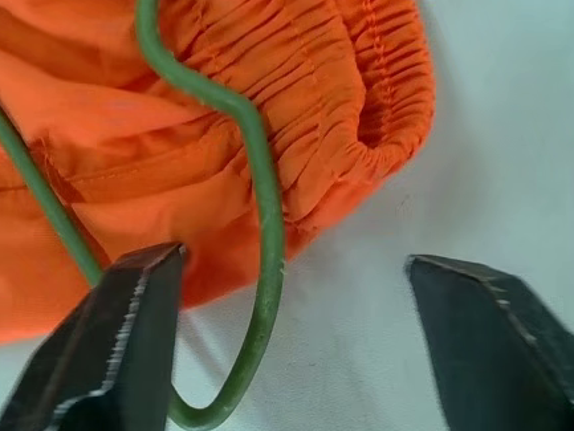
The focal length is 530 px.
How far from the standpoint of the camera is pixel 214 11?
0.109m

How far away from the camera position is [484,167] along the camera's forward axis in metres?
0.119

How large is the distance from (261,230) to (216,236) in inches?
0.48

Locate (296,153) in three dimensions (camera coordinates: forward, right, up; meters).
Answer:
(0.104, 0.002, 0.012)

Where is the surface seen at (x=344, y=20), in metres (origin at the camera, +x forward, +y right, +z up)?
(0.108, 0.012, 0.040)

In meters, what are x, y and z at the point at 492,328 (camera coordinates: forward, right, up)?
(0.075, 0.029, -0.016)

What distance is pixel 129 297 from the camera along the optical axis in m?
0.072

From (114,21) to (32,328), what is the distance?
0.231ft

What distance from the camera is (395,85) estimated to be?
4.34 inches

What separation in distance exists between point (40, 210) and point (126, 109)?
31 millimetres

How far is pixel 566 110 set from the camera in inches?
4.71

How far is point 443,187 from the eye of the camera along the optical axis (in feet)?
0.390

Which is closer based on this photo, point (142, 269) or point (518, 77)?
point (142, 269)

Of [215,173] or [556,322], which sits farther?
[215,173]

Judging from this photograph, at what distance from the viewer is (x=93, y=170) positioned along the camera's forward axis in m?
0.112

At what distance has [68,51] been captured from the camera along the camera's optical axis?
0.375 ft

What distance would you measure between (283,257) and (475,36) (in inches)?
2.58

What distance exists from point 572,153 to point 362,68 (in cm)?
5.1

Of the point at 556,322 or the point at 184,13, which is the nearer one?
the point at 556,322

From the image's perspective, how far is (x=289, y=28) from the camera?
0.105 meters

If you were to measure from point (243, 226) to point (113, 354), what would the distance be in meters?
0.051
